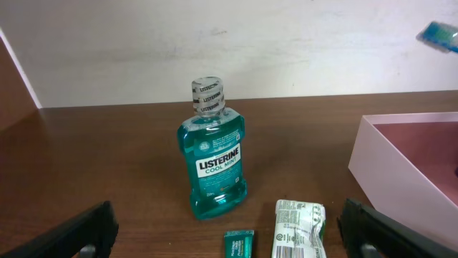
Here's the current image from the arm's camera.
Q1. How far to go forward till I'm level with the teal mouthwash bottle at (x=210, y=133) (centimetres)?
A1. About 14.1 cm.

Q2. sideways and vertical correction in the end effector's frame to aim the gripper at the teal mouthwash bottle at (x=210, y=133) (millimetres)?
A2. 19 mm left, then 36 mm down.

